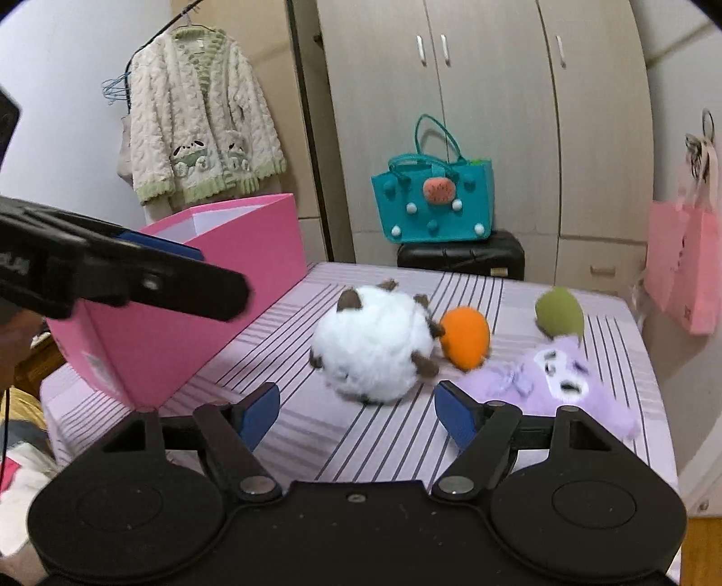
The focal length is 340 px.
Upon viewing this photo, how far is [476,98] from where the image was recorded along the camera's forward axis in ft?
2.539

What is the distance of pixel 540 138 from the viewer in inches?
30.04

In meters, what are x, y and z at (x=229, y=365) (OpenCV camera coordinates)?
(-0.110, 0.047, 0.277)

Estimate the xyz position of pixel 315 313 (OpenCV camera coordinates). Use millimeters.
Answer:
(-41, 3, 342)

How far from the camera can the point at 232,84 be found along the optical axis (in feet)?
2.948

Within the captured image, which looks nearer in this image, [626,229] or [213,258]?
[213,258]

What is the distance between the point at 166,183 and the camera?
79.4 cm

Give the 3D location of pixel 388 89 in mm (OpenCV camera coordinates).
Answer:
(97, -659, 842)

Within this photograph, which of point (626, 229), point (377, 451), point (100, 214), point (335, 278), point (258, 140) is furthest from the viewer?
point (100, 214)

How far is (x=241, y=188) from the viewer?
1.030 metres

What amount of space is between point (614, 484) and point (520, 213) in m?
1.011

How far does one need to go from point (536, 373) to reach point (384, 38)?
3.385ft

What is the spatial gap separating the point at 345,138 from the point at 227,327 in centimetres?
86.5

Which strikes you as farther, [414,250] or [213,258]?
[414,250]

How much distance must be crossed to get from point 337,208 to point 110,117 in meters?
1.128

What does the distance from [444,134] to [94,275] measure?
0.993 m

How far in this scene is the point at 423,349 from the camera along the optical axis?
0.662 feet

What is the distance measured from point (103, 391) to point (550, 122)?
111.1 cm

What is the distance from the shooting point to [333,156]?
1.228m

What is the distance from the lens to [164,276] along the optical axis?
0.293 ft

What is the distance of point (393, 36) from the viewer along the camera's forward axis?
0.745 meters

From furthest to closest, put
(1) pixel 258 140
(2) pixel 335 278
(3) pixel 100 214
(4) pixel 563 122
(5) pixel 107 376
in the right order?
(3) pixel 100 214, (1) pixel 258 140, (4) pixel 563 122, (2) pixel 335 278, (5) pixel 107 376

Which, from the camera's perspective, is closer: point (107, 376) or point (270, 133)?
point (107, 376)
